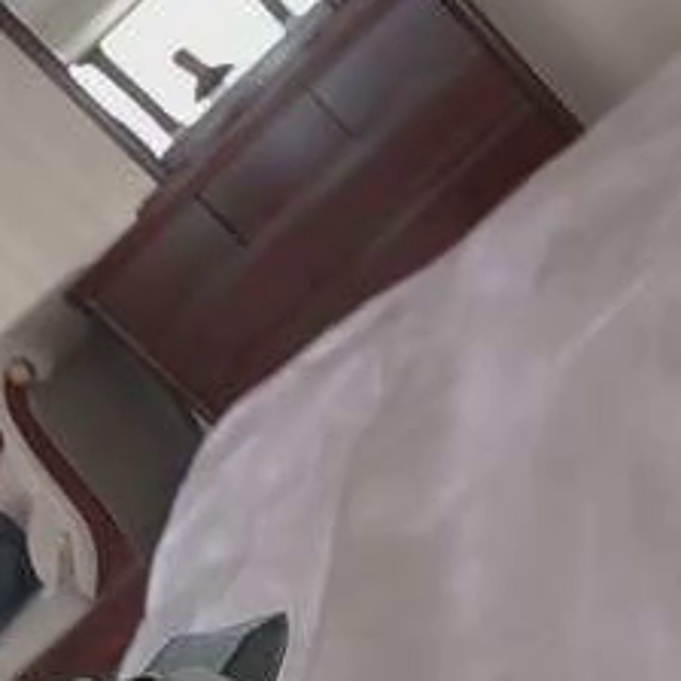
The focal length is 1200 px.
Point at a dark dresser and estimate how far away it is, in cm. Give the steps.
Position in the image: (402, 120)
Edges: (135, 348), (497, 38)
Apparent size = sqrt((497 - 135)^2 + (348 - 38)^2) = 477 px
True size ≈ 111.8 cm
Depth = focal length * true size / apparent size = 1200 * 111.8 / 477 = 281.3 cm
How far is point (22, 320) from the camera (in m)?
2.674
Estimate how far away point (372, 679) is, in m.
0.597
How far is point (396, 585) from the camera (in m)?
0.670
